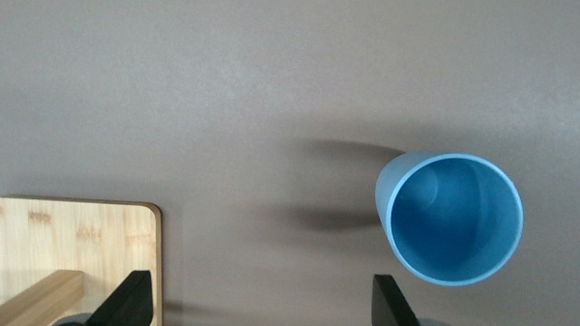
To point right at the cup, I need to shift 5.5 in to the right and 0.3 in up.
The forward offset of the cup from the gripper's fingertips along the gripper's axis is 5.3 in.
